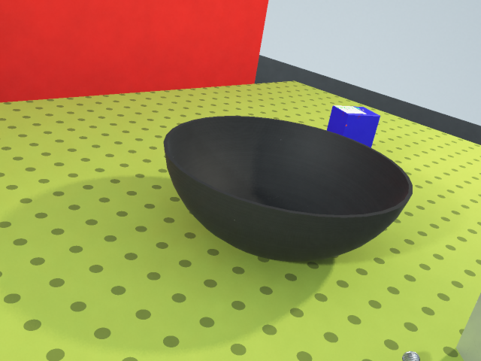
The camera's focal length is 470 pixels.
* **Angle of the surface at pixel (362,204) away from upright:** 37 deg
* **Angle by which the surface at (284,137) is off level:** 71 deg
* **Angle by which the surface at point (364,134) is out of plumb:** 0 deg
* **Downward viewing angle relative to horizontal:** 24 deg
